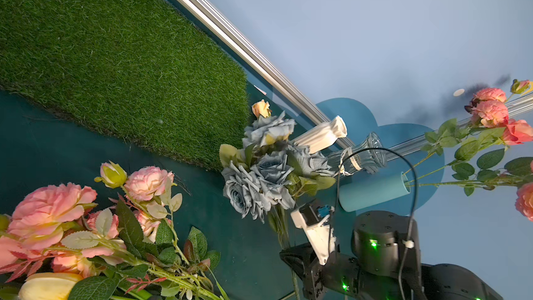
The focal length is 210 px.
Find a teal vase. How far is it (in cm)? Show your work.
Position in the image: (379, 188)
Endpoints: (369, 177), (377, 203)
Size in pixels = √((377 − 369)² + (203 − 177)²) = 27 px
Actual size ≈ 8.7 cm
Depth = focal length × actual size ÷ size in pixels = 210 × 8.7 ÷ 27 = 67.7 cm
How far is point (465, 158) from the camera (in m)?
0.590
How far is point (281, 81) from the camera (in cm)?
55.5
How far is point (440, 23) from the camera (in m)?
0.462
